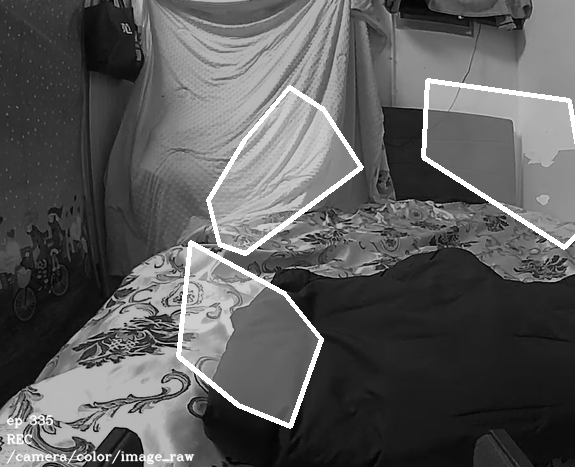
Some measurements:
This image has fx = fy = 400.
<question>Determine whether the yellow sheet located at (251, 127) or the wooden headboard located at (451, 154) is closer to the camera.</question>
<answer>The yellow sheet</answer>
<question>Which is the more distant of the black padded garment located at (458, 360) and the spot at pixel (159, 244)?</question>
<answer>The spot at pixel (159, 244)</answer>
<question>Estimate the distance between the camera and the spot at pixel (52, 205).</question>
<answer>1.07 meters</answer>
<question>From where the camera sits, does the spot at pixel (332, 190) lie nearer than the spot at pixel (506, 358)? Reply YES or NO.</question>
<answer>NO</answer>
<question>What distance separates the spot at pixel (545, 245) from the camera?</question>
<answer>0.99 meters</answer>
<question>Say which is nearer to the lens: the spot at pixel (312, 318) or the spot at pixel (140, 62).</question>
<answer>The spot at pixel (312, 318)</answer>
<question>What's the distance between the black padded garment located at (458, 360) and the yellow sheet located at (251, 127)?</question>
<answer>1.48 meters</answer>
